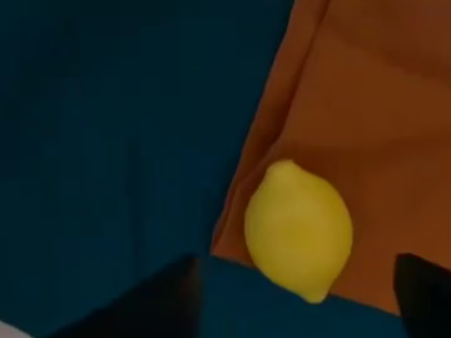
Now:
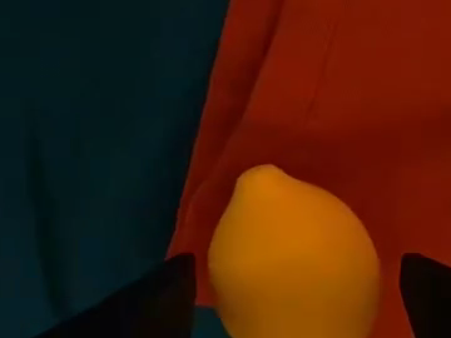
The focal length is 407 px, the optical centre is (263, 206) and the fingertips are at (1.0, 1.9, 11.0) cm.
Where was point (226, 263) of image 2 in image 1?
[257, 218]
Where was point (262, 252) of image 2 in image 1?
[280, 212]
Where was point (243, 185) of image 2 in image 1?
[271, 171]
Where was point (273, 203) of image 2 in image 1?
[290, 182]
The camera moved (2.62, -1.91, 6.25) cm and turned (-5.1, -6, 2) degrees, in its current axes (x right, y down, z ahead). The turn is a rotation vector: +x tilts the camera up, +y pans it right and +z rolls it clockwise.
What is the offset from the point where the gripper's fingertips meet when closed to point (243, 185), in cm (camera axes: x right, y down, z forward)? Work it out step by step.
Same point in image 1: (271, 171)
Lens distortion: small
Corrected for the turn = (271, 171) rotated by (5.1, 6, -2) degrees = (312, 133)
Disparity in x = 312 - 243 = 69 px
Pixels from centre = 312 - 263 = 49 px
Depth = (focal length * move right - pixels from centre * move ahead) / disparity = (407 * 2.62 - 49 * 6.25) / 69 = (1066.34 - 306.25) / 69 = 760.09 / 69 = 11.0 cm
Right of the camera = (x - centre x) * depth / focal length = (243 - 263) * 11.0 / 407 = -0.5 cm
Down from the camera = (y - centre y) * depth / focal length = (185 - 206) * 11.0 / 407 = -0.6 cm
Offset = (right, down, depth) - fingertips = (-0.5, -0.6, 11.0) - (1.0, 1.9, 11.0) = (-1.5, -2.5, 0.0) cm
Would closing now pinch that exact spot? no
